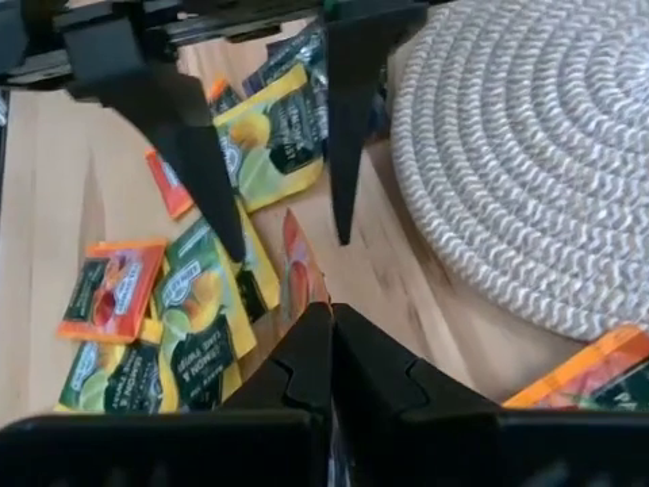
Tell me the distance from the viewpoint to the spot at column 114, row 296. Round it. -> Approximately 25 cm.
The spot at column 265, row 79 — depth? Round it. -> Approximately 26 cm.
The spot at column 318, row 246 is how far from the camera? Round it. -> Approximately 21 cm.
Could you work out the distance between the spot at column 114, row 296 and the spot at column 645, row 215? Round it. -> Approximately 25 cm.
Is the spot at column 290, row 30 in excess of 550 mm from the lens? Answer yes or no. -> No.
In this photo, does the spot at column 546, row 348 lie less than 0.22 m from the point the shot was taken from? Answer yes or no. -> Yes.
